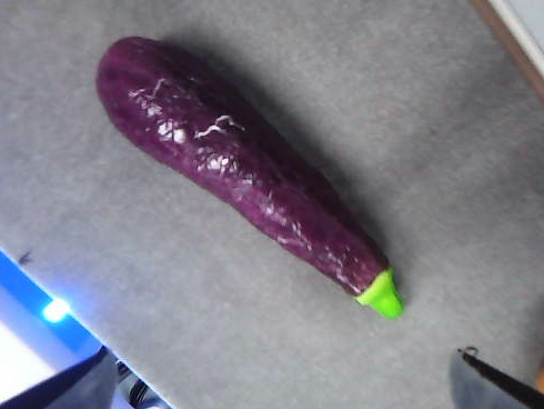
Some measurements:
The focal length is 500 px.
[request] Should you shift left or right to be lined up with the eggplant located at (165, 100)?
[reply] Left.
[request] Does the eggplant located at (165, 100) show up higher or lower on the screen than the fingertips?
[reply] Higher.
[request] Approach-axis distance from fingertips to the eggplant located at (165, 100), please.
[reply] About 8.5 cm.
